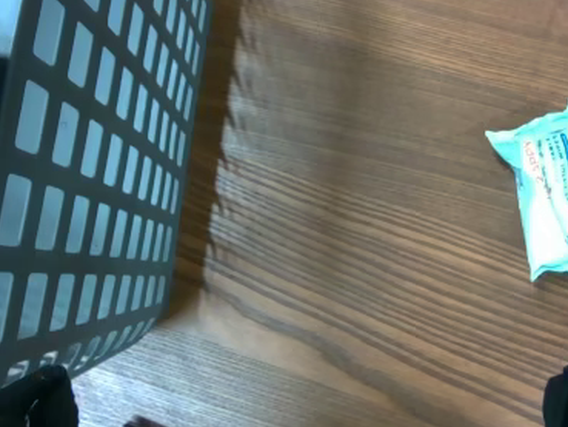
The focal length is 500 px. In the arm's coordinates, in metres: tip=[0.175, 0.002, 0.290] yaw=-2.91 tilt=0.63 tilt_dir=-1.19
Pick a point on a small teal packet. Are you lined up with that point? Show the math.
Small teal packet: at (548, 151)
Where the gripper would land if lowered vertically: (357, 321)
Error right in the picture ≈ 0.141 m
Error up in the picture ≈ 0.123 m
Picture right, in the arm's axes = (cos(yaw), sin(yaw)) = (cos(-2.91), sin(-2.91)) = (-0.973, -0.230)
Picture up, in the arm's axes = (-sin(yaw), cos(yaw)) = (0.230, -0.973)
Move = error right × picture right + error up × picture up = 0.141 × (-0.973, -0.230) + 0.123 × (0.230, -0.973) = (-0.109, -0.152) m
New position = tip + move = (0.175, 0.002) + (-0.109, -0.152) = (0.066, -0.150) m
Distance to move = √((-0.109)² + (-0.152)²) = 0.187 m
Lined up (within 0.02 m)? 0.187 ≥ 0.02, so no
